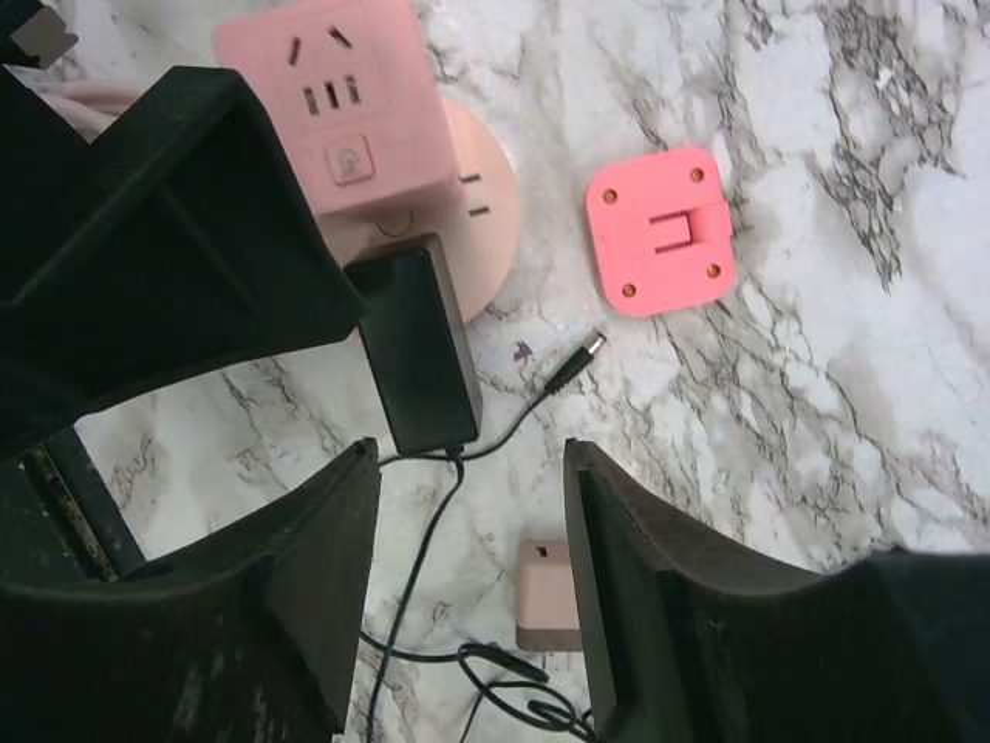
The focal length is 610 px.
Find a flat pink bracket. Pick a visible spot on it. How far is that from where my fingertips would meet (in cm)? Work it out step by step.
Where the fingertips would meet: pixel (475, 455), depth: about 14.9 cm
Flat pink bracket: pixel (658, 232), depth: about 25.3 cm
Ahead = object depth - fingertip depth = 25.3 - 14.9 = 10.4 cm
Right of the fingertips: about 7.2 cm
Down from the fingertips: about -7.9 cm
Straight-line distance = sqrt(ahead^2 + right^2 + down^2) = sqrt(10.4^2 + 7.2^2 + (-7.9)^2) = 14.9 cm
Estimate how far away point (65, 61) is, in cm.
25.3
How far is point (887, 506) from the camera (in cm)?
29.8
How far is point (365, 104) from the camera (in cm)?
17.6
